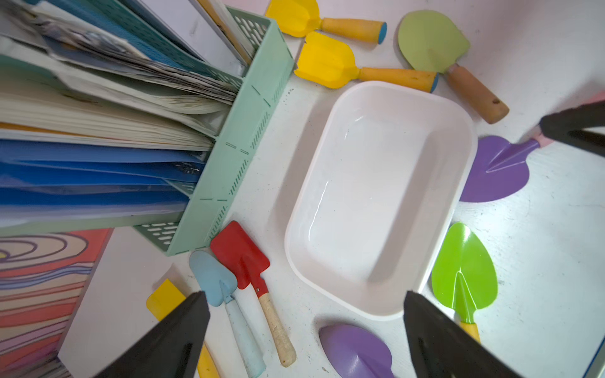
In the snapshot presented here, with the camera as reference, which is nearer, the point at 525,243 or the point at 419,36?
the point at 525,243

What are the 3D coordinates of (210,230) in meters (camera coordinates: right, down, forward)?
(-0.152, 0.067, 0.344)

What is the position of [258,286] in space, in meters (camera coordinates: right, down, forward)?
(-0.069, 0.145, 0.324)

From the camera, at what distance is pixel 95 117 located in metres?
0.21

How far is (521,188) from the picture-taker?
262mm

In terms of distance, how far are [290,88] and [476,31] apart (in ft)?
0.89

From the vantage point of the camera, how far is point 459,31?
29.5 cm

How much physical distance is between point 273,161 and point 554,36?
40.3 cm

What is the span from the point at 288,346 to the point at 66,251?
457 millimetres

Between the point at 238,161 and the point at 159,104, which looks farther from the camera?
the point at 238,161

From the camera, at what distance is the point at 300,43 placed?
1.182ft

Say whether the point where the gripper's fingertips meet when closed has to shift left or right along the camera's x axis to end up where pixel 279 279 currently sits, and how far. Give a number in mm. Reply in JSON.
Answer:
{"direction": "left", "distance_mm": 39}

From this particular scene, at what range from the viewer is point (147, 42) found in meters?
0.27

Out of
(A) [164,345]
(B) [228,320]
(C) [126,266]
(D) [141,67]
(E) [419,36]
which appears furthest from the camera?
(C) [126,266]

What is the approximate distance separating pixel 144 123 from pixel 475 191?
42.6cm

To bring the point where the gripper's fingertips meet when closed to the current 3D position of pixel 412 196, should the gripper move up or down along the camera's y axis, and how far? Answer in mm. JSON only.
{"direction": "up", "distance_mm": 37}

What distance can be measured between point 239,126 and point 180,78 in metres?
0.08

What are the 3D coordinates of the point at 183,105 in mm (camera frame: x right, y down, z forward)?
(-165, -103, 289)

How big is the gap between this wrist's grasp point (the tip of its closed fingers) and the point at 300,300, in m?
0.25

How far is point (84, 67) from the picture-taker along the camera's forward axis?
19.0 centimetres

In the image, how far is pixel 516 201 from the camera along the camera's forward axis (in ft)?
0.86

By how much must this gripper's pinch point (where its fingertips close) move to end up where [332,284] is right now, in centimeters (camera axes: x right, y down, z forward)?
(4.2, 8.4, 21.3)

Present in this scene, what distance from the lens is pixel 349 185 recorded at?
31.7 cm

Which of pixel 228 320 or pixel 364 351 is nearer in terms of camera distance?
pixel 364 351

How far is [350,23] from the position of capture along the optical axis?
321 millimetres

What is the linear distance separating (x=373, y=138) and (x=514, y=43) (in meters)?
0.21

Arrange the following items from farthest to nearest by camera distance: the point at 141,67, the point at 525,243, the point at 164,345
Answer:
the point at 525,243
the point at 141,67
the point at 164,345
